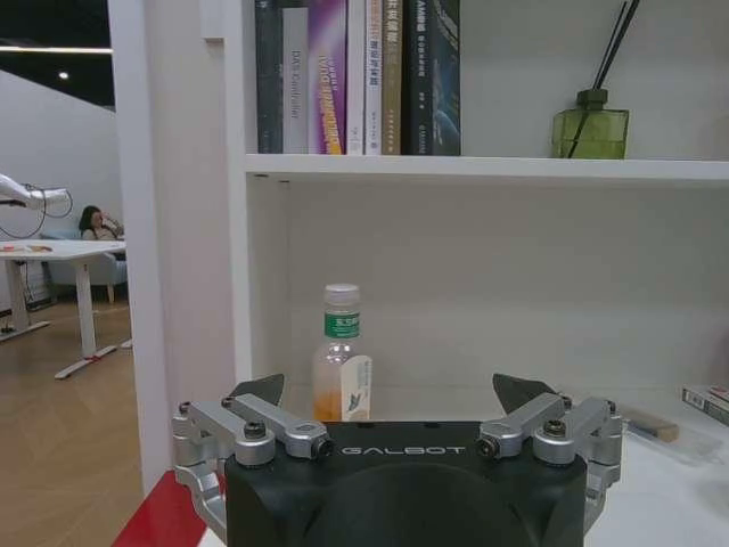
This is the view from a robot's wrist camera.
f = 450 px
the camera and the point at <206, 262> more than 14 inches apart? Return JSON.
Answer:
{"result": true}
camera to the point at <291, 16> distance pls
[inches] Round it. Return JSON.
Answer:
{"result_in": 19}
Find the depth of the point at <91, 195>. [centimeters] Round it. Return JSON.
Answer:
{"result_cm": 438}
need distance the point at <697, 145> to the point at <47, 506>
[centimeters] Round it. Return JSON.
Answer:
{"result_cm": 201}
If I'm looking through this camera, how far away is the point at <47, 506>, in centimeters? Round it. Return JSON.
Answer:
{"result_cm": 149}
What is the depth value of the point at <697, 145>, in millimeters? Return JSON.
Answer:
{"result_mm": 653}
